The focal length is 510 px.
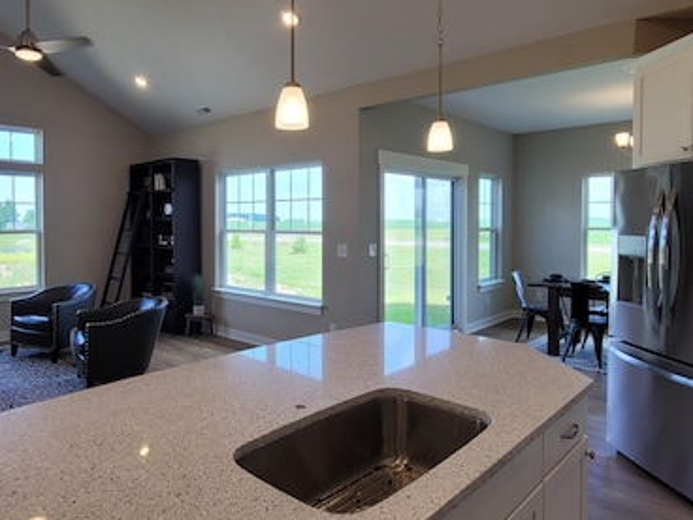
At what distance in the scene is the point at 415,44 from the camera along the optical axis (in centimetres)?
407

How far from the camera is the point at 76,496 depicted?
1.00 metres

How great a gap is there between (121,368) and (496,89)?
4.39m

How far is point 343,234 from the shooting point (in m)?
5.02

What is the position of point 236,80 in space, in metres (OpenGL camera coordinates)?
(-1.16, 1.86, -5.08)

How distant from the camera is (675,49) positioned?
2.96 meters

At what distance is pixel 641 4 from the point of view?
3292 millimetres

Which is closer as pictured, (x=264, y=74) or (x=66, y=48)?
(x=66, y=48)

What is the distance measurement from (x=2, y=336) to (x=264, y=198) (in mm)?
3480

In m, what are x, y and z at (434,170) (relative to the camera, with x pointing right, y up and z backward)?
(0.94, 1.02, -5.88)

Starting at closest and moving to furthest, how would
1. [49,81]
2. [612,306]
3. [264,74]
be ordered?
[612,306]
[264,74]
[49,81]

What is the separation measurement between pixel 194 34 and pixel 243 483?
4.46 meters

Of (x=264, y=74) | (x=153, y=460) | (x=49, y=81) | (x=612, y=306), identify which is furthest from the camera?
(x=49, y=81)

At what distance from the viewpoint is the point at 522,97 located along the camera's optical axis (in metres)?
5.66

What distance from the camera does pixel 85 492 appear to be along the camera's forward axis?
1017mm

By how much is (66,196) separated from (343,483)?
596cm

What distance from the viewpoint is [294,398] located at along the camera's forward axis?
1615mm

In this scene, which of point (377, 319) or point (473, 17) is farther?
point (377, 319)

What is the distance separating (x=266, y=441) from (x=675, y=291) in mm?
2452

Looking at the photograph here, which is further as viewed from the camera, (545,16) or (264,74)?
(264,74)

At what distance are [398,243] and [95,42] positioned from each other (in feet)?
12.7

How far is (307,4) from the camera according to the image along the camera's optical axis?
3845mm

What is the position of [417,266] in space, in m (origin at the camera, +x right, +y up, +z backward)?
(0.75, -0.06, -5.90)
